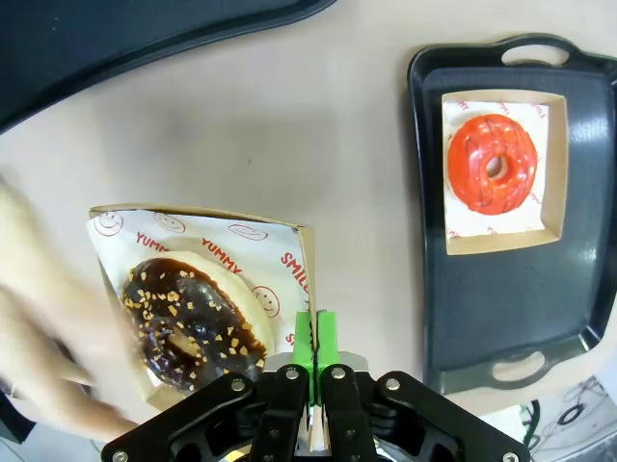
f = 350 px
How far back from the lens is the black tray located at (501, 290)? Report lengths in cm. Leave out the unit.

35.3

Please report the distance between the lens and point (292, 150). Report lengths in cm. Leave out the unit.

30.9

Which one is deeper in the image, the paper-lined cardboard box located at (300, 260) or the red-glazed donut located at (492, 164)?

red-glazed donut

What's the length of the vector from the dark chocolate donut located at (191, 322) to the red-glazed donut located at (492, 164)? Report lengths in cm. Leave out the unit.

26.6

I want to know how far the dark chocolate donut located at (191, 322) is from the camera. Report lengths in cm. Leave out the unit.

15.3

